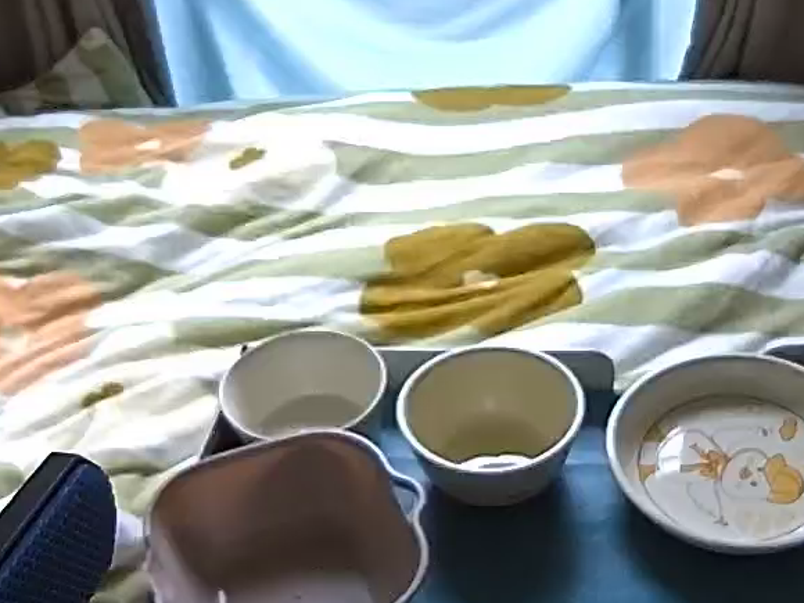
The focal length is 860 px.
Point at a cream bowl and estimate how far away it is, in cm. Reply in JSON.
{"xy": [491, 423], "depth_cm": 53.6}
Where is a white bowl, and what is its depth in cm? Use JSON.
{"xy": [300, 386], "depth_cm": 56.5}
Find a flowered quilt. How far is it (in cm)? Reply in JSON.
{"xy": [338, 233], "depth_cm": 107.7}
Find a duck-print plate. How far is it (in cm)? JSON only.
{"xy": [740, 451], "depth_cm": 52.0}
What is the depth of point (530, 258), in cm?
102.2
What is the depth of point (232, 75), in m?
1.667
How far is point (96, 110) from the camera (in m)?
1.518
